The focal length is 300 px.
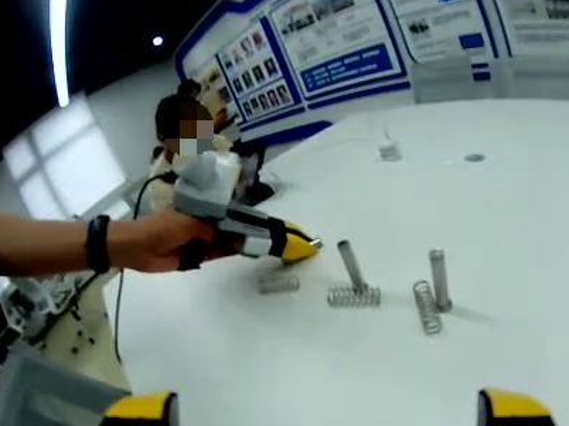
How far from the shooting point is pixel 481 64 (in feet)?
5.05

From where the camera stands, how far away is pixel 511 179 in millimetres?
334

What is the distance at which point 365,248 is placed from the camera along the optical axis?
1.111 ft

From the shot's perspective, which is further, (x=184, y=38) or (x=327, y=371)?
(x=184, y=38)

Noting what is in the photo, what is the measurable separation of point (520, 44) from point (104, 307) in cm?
429.2

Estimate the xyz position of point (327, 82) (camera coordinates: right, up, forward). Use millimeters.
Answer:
(368, 1255, 2633)

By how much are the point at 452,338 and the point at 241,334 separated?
212 mm

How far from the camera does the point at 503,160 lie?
0.39 metres

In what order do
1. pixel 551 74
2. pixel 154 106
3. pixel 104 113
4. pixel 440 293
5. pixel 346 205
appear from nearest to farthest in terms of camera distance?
pixel 440 293 → pixel 346 205 → pixel 551 74 → pixel 104 113 → pixel 154 106

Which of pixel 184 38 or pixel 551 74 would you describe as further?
pixel 184 38

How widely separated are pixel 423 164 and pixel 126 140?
4.62 meters

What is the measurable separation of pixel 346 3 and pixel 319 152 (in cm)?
198.1

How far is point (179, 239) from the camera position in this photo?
1.017 feet

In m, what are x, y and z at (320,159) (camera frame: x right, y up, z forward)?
(0.093, 0.144, 0.778)

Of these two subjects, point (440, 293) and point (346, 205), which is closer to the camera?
point (440, 293)

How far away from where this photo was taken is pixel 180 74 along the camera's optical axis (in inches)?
174.07

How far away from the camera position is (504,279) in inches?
8.02

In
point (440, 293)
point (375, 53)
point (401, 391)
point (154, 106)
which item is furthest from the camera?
point (154, 106)

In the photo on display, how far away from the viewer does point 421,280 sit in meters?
0.24

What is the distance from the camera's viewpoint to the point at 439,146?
1.778 feet

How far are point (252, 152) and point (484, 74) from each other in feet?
6.16

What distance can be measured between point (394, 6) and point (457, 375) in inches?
95.11

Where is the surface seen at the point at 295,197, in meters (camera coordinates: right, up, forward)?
(0.021, 0.031, 0.592)
